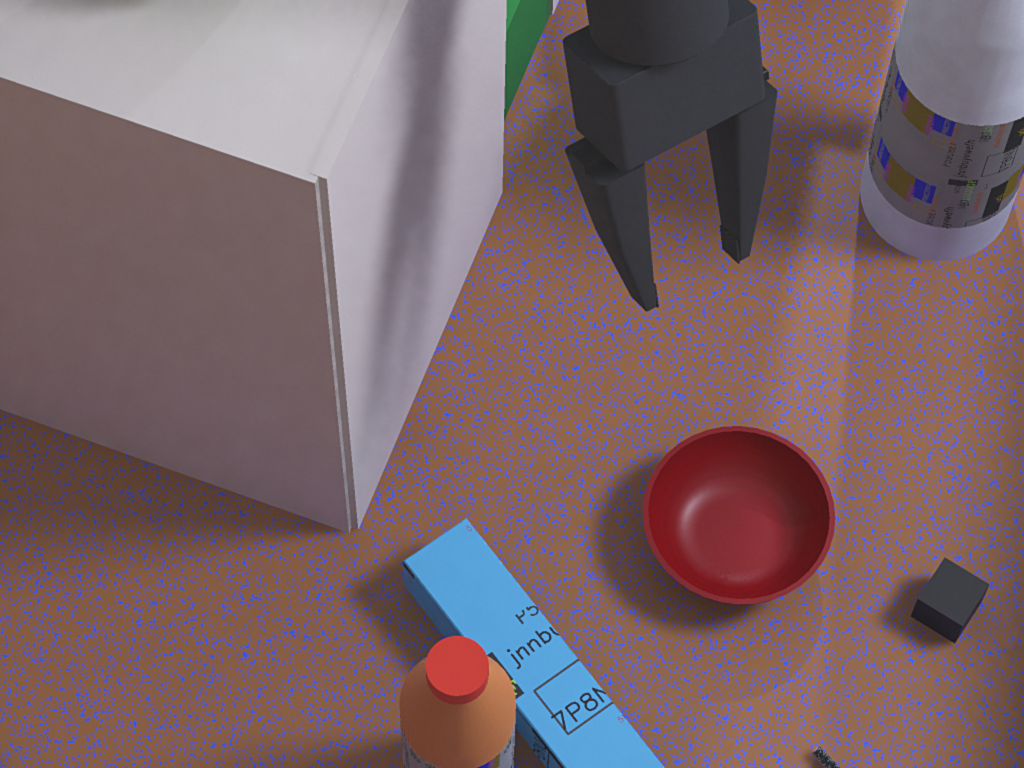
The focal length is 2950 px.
Input: Judging from the image, how far is the block @ (949,600) from the bottle @ (457,709)? Answer in a sentence.
Output: The vector from the block @ (949,600) to the bottle @ (457,709) has a length of 31 centimetres.
Input: From this photo, how wide is the block @ (949,600)? Answer in a sentence.
Output: The breadth of the block @ (949,600) is about 3 centimetres.
Input: Does a 20 centimetres opening suffice to grasp the bowl across its width? Write 1 for yes and 0 for no.
Output: 1
